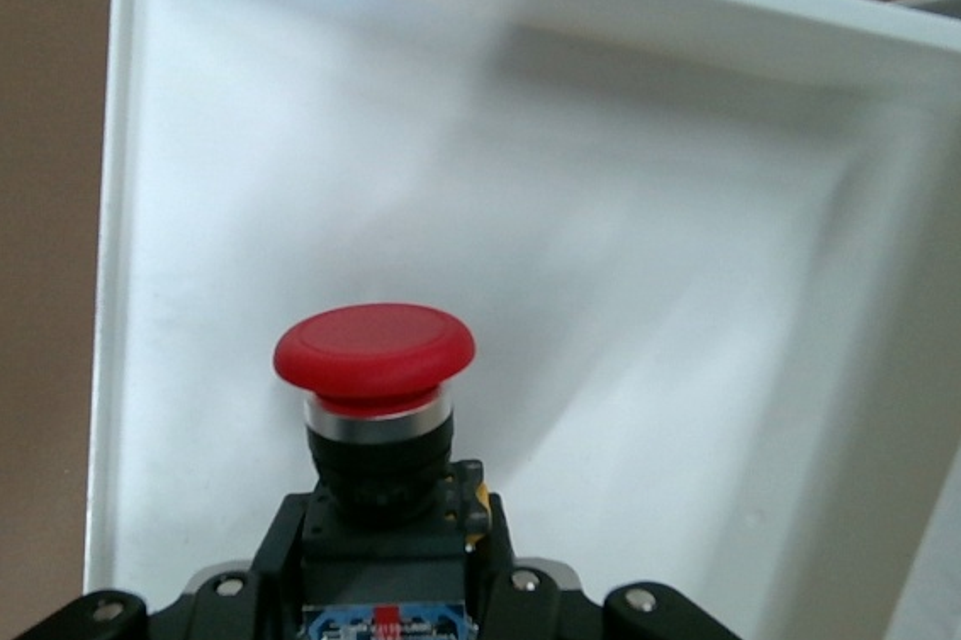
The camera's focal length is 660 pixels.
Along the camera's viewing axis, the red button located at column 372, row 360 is 12 cm out.
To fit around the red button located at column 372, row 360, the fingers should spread 4 cm.
